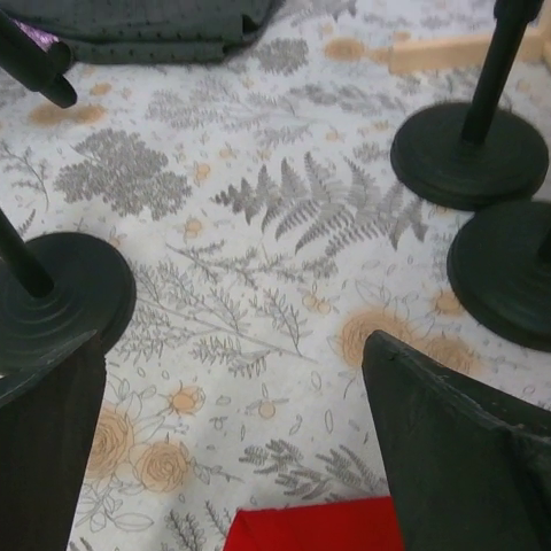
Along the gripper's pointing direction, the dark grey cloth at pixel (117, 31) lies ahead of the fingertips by 42.3cm.
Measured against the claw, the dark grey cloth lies left.
